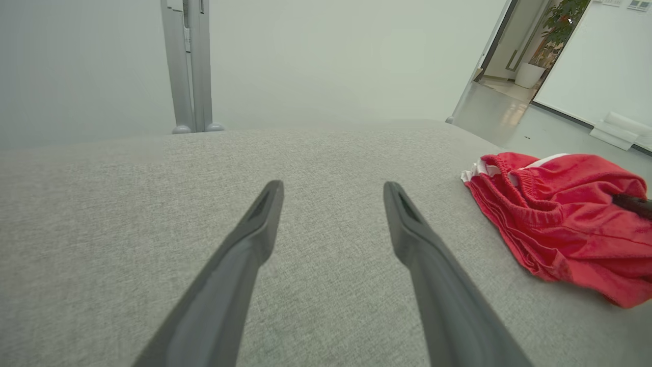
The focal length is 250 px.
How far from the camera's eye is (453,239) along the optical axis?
0.218 metres

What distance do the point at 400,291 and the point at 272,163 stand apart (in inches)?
6.60

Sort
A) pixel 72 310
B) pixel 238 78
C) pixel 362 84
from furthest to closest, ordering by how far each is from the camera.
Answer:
pixel 362 84
pixel 238 78
pixel 72 310

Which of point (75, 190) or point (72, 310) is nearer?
point (72, 310)

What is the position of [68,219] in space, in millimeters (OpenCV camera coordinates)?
(-170, 30, 156)

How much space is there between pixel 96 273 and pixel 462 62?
3.646ft

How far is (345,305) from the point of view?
149 millimetres

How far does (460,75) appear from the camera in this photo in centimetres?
94.6

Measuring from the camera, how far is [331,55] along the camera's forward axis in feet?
2.082

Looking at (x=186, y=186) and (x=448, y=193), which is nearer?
(x=186, y=186)

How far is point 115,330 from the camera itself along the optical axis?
0.113 m

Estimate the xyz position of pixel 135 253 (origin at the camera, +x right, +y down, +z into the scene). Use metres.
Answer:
(-0.115, 0.048, 0.147)

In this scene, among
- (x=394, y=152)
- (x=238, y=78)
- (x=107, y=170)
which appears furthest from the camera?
(x=238, y=78)

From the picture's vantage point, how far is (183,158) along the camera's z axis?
0.239 m

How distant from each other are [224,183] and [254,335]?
0.129 m

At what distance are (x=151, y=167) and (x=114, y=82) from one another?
364 millimetres

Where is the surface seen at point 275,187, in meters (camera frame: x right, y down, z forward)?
(-0.020, 0.005, 0.098)

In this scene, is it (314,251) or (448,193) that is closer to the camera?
(314,251)

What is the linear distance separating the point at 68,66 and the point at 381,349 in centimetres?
60.3

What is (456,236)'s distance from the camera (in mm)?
222

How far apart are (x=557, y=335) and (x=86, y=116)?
712mm

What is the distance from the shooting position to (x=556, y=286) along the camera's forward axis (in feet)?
0.668

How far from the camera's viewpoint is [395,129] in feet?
1.453
